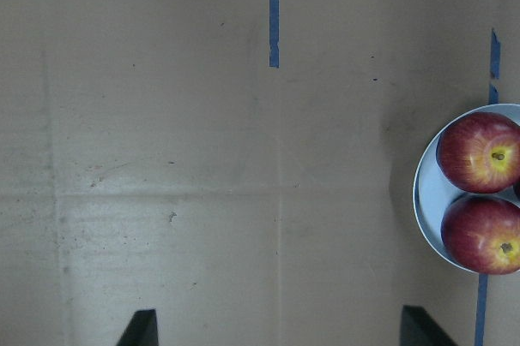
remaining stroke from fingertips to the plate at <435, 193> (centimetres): 27
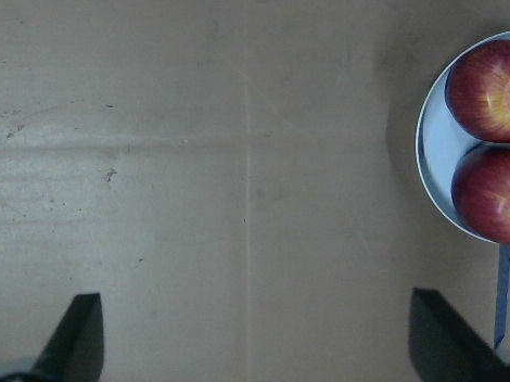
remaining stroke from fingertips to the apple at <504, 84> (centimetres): 21
